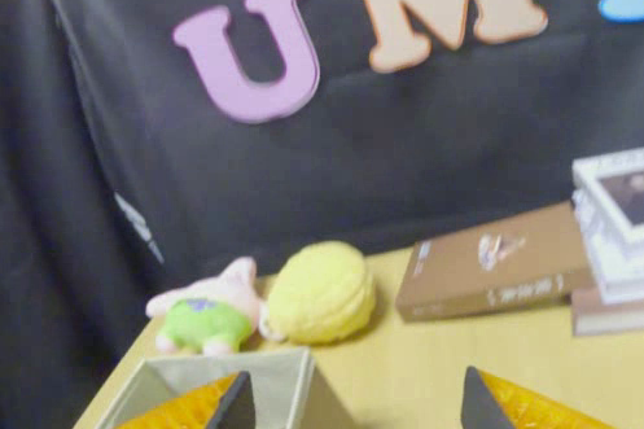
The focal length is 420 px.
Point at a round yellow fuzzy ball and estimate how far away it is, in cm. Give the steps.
Position in the image: (320, 300)
Edge pixels: (270, 292), (375, 292)
Span in pixels = 375 − 270 = 105 px
Real span ≈ 14.7 cm
Depth = focal length × real span / span in pixels = 420 × 14.7 / 105 = 58.8 cm
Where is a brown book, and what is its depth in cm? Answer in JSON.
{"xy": [511, 263], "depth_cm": 55.0}
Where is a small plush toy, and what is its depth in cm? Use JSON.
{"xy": [211, 313], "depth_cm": 58.3}
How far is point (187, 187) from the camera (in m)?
0.995
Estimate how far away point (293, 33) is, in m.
0.831
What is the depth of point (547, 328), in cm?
49.4
